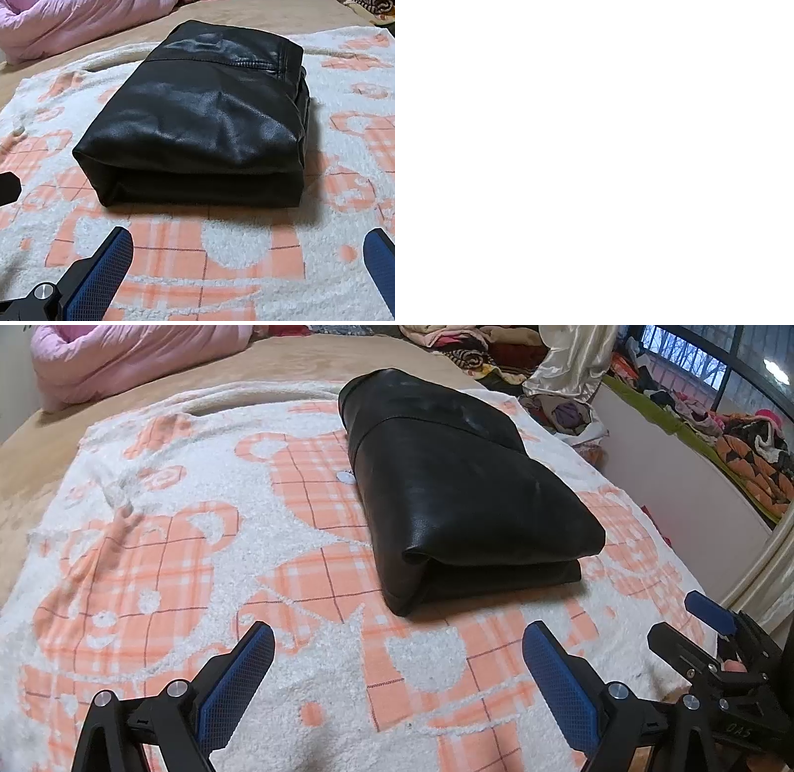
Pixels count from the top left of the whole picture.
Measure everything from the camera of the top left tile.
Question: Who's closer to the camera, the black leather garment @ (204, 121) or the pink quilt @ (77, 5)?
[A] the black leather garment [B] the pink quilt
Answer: [A]

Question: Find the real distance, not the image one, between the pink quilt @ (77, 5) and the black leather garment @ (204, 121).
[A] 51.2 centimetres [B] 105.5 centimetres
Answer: [B]

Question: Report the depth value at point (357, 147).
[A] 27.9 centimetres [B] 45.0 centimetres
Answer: [A]

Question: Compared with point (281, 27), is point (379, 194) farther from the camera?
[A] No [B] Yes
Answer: [A]

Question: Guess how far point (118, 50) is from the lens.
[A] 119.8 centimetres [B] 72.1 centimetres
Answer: [B]

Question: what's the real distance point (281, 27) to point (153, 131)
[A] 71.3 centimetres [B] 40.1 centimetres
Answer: [A]

